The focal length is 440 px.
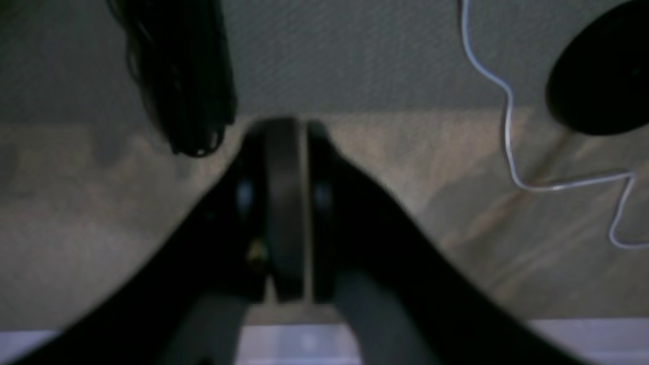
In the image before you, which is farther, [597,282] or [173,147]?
[597,282]

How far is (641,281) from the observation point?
1.01 metres

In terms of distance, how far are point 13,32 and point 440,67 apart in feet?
1.86

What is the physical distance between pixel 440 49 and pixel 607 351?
90.7 cm

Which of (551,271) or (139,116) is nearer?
(139,116)

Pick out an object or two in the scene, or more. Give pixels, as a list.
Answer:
- thin white cable (508,139)

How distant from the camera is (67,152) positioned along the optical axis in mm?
645

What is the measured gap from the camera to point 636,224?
0.89m

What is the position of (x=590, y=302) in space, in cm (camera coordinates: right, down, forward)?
(61.5, 27.8, 103.7)

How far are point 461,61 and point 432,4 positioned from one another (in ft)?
0.32

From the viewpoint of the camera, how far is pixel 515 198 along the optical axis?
31.78 inches

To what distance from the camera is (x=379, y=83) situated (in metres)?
0.63

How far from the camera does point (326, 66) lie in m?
0.60

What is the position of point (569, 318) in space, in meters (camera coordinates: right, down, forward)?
(0.587, 0.329, 1.074)

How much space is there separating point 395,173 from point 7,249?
2.330 ft

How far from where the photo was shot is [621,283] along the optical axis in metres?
1.01

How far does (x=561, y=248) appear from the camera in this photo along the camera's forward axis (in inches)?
35.91

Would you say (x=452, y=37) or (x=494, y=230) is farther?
(x=494, y=230)
